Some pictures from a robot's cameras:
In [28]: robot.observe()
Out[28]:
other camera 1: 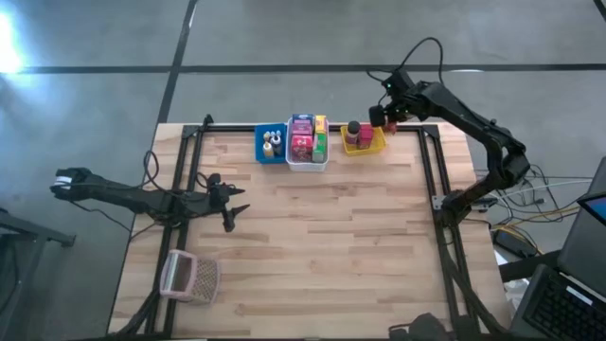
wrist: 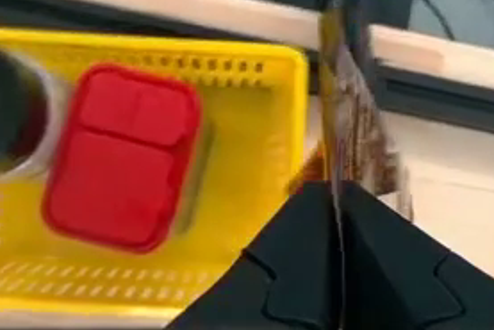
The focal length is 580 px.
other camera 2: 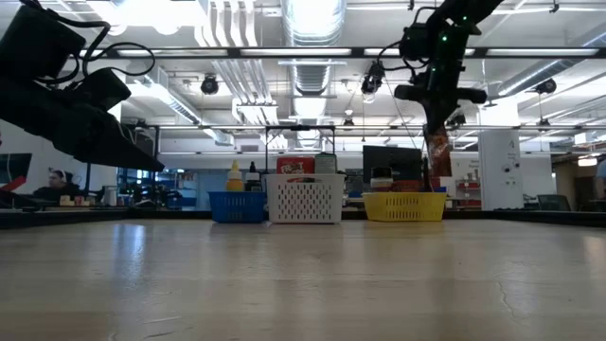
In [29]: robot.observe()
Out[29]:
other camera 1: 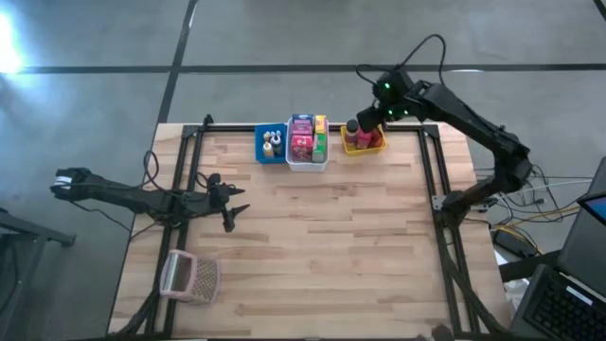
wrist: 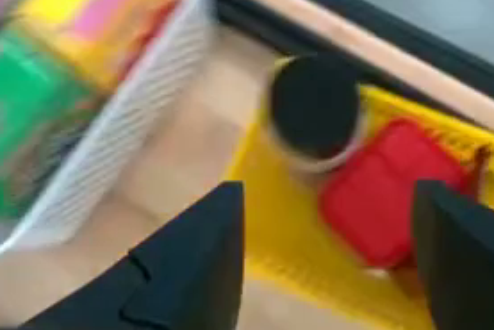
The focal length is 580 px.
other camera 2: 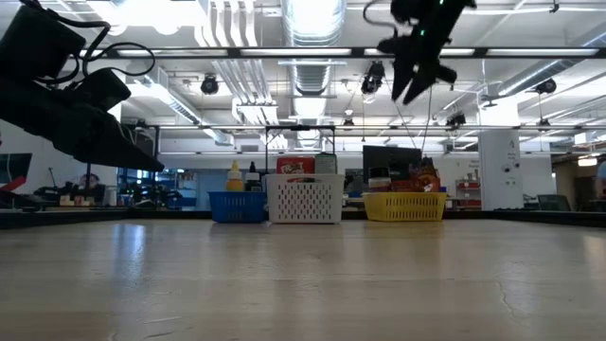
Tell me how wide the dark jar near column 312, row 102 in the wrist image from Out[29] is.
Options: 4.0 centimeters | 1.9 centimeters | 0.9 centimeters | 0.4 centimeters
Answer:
4.0 centimeters
